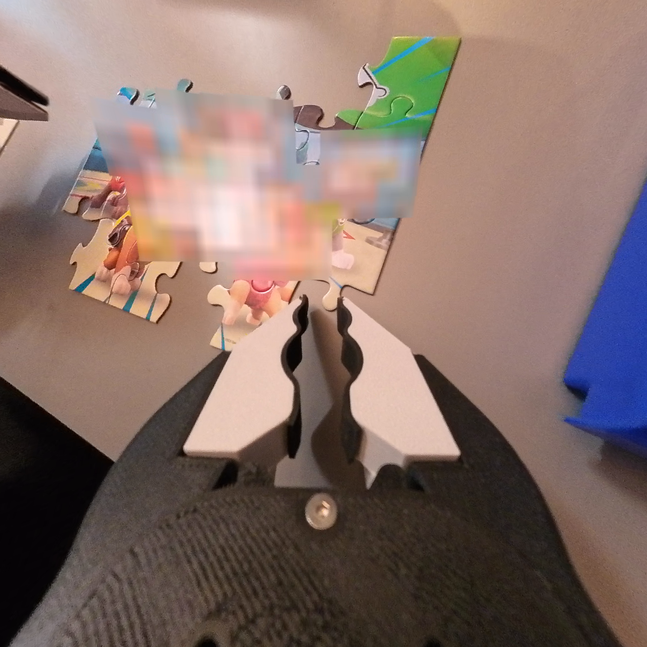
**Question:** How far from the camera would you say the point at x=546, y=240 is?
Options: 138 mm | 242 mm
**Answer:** 138 mm

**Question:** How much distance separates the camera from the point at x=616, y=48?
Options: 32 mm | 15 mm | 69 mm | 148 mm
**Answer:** 148 mm

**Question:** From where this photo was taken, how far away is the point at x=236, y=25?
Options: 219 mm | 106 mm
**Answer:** 219 mm

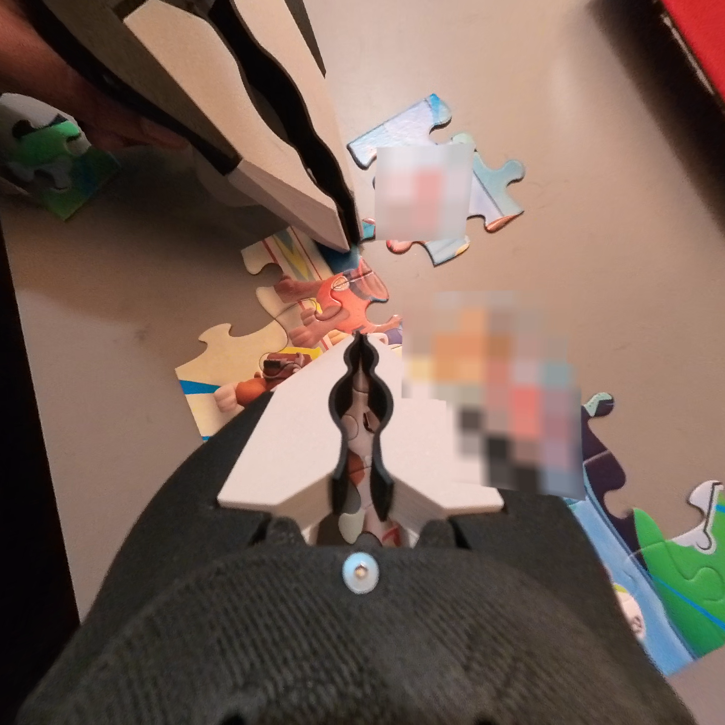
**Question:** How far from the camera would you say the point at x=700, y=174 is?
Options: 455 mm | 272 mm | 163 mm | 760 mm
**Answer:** 163 mm

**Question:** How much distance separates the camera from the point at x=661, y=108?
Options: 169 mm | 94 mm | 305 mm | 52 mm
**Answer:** 169 mm

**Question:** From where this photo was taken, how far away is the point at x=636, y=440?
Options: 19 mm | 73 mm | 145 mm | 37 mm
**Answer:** 145 mm

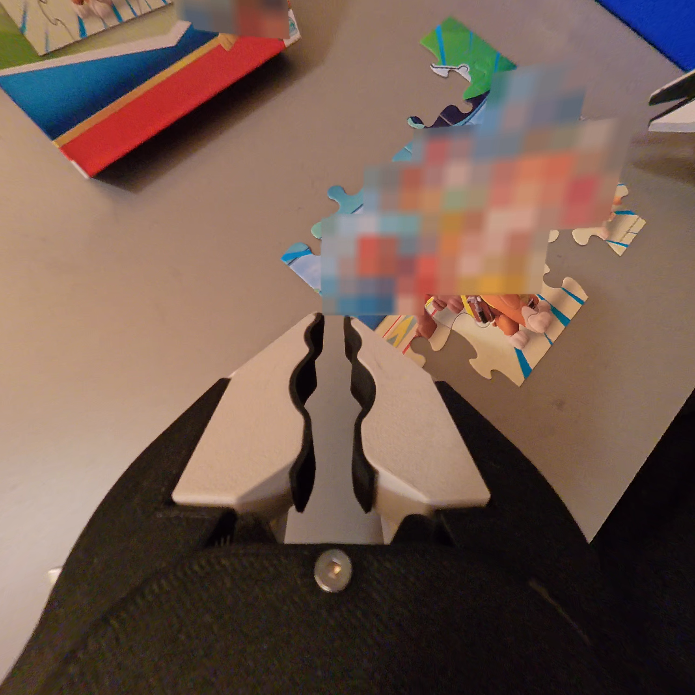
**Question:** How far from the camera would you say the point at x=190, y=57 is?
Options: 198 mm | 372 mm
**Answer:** 198 mm

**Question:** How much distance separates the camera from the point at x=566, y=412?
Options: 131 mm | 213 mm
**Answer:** 213 mm

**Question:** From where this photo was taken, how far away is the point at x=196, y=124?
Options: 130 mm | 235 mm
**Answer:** 235 mm

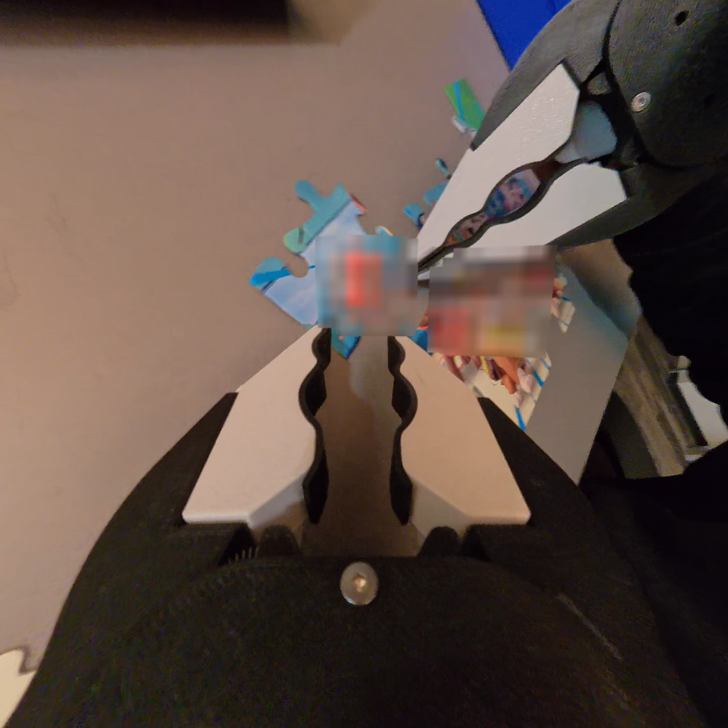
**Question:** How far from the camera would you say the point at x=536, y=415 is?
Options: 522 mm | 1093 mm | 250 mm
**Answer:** 250 mm

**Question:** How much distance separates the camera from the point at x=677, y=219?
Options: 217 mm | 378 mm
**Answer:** 217 mm

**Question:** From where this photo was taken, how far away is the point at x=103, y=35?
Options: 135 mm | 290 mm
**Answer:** 135 mm

